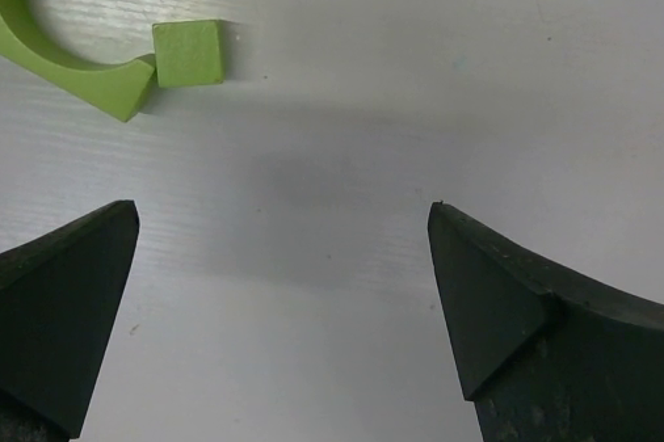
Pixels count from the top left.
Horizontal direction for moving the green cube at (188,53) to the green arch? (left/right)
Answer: left
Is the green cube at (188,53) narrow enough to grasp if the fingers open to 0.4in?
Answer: No.
